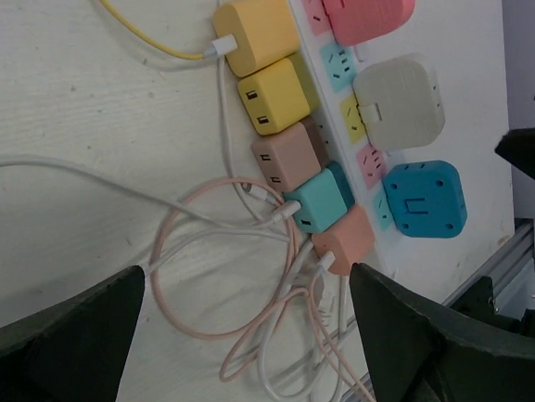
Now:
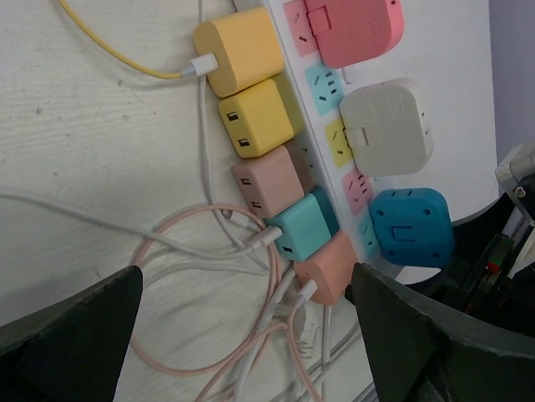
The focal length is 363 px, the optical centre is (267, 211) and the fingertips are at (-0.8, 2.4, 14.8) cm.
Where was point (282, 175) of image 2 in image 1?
[299, 150]
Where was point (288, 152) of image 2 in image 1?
[305, 129]
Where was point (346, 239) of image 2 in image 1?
[361, 212]
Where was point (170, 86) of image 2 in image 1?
[191, 68]
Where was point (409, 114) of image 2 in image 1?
[420, 87]
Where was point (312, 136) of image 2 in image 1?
[328, 112]
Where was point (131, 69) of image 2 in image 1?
[155, 49]
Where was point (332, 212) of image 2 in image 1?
[348, 186]
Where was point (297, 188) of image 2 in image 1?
[314, 163]
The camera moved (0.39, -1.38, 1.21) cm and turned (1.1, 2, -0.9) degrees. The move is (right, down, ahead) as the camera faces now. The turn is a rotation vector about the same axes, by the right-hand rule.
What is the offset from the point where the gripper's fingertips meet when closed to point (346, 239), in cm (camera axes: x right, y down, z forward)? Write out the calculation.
Same point in image 1: (361, 212)
Lens distortion: small
Without the rotation = (361, 212) rotated by (-1.1, -2, 0.9) degrees = (348, 220)
Shift in y = 220 - 239 = -19 px
Pixels from centre = 220 - 211 = 9 px
Depth = (focal length * move down - pixels from centre * move ahead) / shift = (363 * (-1.38) - 9 * 1.21) / (-19) = (-500.94 - 10.89) / (-19) = -511.83 / (-19) = 26.9 cm
Right of the camera = (x - centre x) * depth / focal length = (346 - 267) * 26.9 / 363 = 5.9 cm
Down from the camera = (y - centre y) * depth / focal length = (239 - 211) * 26.9 / 363 = 2.1 cm
From the fingertips = (right, down, depth) - fingertips = (5.9, 2.1, 26.9) - (-0.8, 2.4, 14.8) = (6.7, -0.3, 12.1) cm
If I closed now, would that point be between the fingertips? no
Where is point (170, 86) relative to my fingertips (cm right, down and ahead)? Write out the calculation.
Same point in image 1: (191, 68)
Lens distortion: small, but there's too little parallax to triangulate reliably
Estimated depth ≈ 21.8 cm
Right of the camera = (x - centre x) * depth / focal length = (170 - 267) * 21.8 / 363 = -5.8 cm
Down from the camera = (y - centre y) * depth / focal length = (86 - 211) * 21.8 / 363 = -7.5 cm
From the fingertips = (right, down, depth) - fingertips = (-5.8, -7.5, 21.8) - (-0.8, 2.4, 14.8) = (-5.0, -9.9, 7.0) cm
If I closed now, would that point be between the fingertips? no
